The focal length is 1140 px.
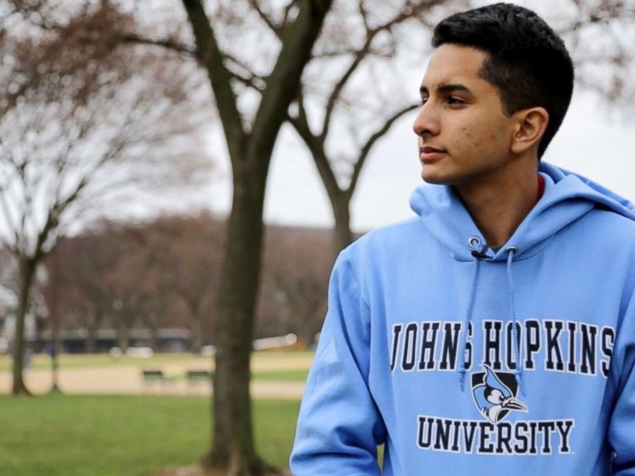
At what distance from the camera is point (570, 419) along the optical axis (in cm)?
211

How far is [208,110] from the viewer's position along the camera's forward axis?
2953 cm

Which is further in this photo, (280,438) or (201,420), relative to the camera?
(201,420)

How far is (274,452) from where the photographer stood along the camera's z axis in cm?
1559

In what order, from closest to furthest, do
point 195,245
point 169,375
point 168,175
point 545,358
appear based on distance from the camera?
1. point 545,358
2. point 168,175
3. point 169,375
4. point 195,245

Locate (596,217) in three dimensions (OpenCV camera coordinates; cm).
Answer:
(56, -4, 230)

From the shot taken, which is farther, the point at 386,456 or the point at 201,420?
the point at 201,420

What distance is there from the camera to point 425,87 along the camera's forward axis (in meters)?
2.30

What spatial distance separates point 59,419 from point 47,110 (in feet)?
31.9

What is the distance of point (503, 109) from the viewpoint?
2263 millimetres

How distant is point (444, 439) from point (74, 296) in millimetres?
75833

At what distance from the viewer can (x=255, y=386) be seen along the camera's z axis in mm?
35279

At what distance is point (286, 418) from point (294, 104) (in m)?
6.99

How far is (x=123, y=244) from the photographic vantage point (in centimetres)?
6505

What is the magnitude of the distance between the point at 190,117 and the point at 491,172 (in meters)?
28.8

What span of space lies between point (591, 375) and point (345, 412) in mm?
483

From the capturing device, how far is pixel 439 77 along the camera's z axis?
227 centimetres

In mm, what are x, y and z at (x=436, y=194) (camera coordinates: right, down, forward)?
(252, -91, 2410)

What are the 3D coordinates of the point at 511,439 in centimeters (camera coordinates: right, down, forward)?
(36, 37, 211)

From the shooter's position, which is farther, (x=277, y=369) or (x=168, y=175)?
(x=277, y=369)

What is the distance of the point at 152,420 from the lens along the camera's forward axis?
857 inches

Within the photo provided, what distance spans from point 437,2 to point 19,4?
6764mm

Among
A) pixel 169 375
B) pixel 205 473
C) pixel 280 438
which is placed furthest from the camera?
pixel 169 375
